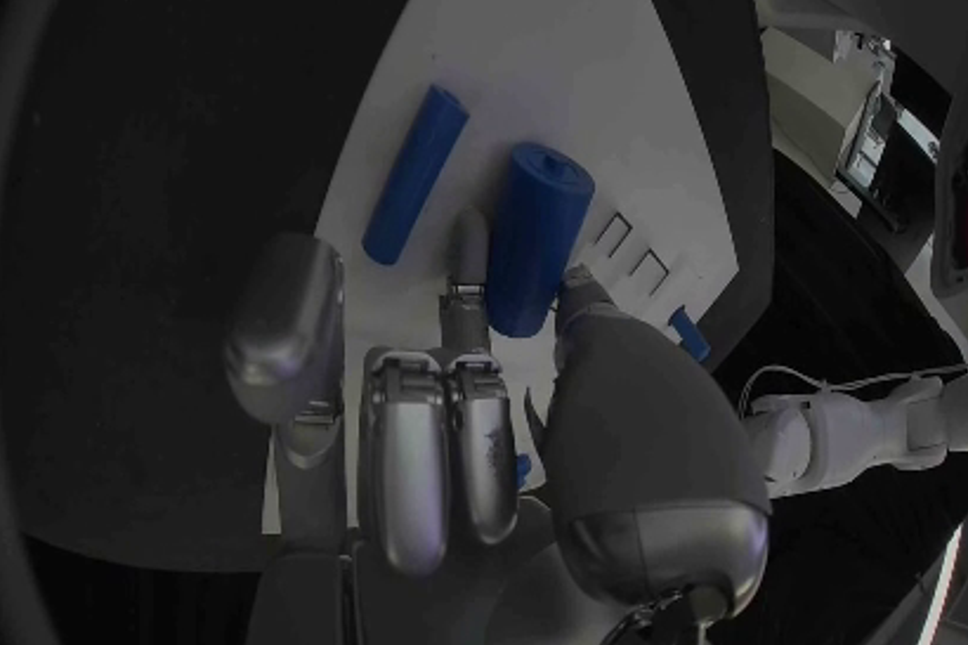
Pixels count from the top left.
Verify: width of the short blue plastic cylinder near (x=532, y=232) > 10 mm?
Yes.
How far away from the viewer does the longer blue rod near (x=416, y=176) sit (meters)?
0.090 m.
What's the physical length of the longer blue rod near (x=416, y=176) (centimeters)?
5.0 cm.
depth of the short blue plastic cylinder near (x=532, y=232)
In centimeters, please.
11.2 cm.
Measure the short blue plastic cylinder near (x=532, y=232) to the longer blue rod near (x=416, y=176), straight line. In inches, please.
1.7 in.
